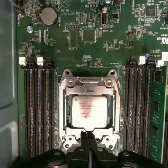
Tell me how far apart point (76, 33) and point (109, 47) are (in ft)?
0.145

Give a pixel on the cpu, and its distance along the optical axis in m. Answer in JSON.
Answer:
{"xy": [89, 113], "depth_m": 0.181}

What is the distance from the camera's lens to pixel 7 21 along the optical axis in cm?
16.6

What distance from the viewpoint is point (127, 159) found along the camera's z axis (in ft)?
0.317

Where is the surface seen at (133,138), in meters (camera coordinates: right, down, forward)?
(0.063, 0.070, 0.190)

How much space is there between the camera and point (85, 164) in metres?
0.089

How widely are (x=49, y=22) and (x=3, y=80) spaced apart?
8.5 cm

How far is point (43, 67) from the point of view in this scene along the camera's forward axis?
0.181 metres

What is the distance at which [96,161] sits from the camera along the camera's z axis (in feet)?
0.319

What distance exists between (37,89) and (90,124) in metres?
0.078

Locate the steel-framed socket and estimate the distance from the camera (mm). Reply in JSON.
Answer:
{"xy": [88, 83], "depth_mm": 181}

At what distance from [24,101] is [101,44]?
0.397ft

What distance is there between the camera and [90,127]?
0.181m

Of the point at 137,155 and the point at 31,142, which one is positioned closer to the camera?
the point at 137,155

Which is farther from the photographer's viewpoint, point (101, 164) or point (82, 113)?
point (82, 113)

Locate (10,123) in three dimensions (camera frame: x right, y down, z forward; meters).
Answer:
(-0.088, 0.047, 0.174)

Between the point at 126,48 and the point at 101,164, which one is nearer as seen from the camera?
the point at 101,164

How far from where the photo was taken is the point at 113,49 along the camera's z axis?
0.187 metres

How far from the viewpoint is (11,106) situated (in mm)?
175
